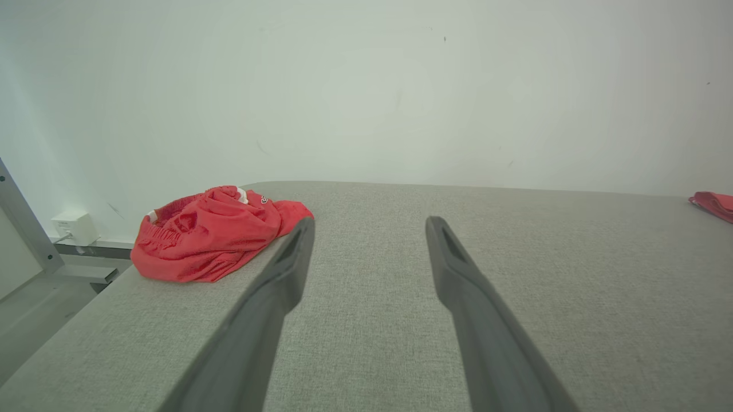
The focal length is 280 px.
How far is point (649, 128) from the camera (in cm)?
58.0
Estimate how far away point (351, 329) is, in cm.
23.3
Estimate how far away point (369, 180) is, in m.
0.679
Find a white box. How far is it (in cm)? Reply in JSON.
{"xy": [74, 226], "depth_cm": 76.6}
